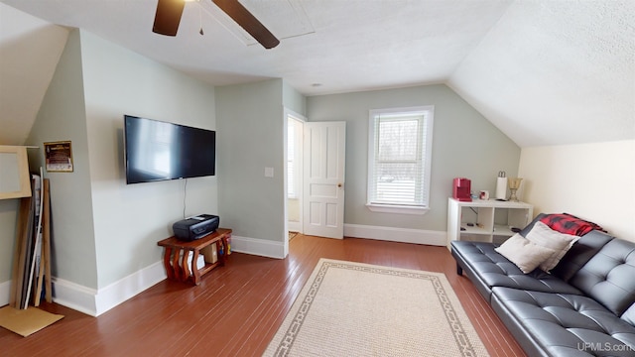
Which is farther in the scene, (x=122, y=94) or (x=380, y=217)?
(x=380, y=217)

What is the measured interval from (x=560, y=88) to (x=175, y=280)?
165 inches

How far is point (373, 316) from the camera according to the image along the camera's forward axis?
75.3 inches

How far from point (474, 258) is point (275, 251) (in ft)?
7.65

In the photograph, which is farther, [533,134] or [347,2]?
[533,134]

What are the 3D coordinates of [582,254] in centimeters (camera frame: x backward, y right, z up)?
(-183, 219, -63)

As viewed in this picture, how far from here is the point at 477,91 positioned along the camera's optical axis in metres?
2.76

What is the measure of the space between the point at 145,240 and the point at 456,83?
4.23 meters

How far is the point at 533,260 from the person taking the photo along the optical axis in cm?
191

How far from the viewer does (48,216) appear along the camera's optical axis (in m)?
2.05

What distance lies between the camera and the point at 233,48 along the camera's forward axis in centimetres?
210

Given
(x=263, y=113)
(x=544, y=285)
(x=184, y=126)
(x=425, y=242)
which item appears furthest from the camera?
(x=425, y=242)

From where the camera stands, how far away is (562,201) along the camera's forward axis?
244 centimetres

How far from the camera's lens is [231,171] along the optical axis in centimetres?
322

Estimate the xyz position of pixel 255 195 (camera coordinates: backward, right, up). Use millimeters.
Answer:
(-3141, -879, -246)

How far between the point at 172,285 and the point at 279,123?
2.25m

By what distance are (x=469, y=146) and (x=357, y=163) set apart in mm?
1667

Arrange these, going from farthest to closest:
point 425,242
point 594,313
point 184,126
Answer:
1. point 425,242
2. point 184,126
3. point 594,313

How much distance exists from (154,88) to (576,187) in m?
4.54

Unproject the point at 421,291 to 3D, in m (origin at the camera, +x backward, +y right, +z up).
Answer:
(-2.28, 1.06, -1.16)

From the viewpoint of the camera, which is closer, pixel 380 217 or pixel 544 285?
pixel 544 285

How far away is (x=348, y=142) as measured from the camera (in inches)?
149

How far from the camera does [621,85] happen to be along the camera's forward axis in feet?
4.94
